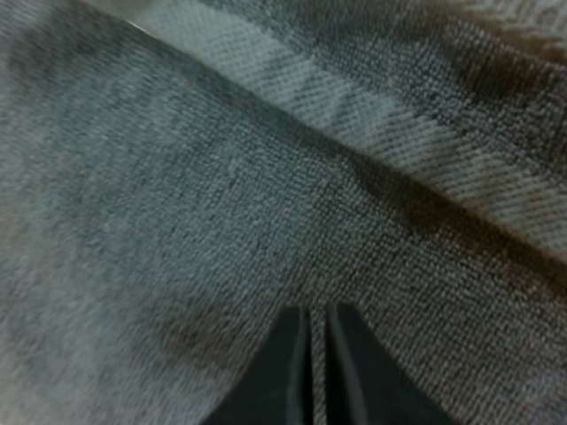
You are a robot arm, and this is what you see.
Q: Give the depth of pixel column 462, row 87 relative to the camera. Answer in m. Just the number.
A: 0.164
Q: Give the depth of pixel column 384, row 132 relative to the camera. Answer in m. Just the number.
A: 0.172
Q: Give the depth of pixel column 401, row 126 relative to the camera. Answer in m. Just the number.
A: 0.171
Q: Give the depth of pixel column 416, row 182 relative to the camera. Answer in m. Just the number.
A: 0.168
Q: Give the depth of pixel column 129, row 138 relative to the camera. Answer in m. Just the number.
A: 0.191
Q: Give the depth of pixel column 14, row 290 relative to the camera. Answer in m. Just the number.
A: 0.199
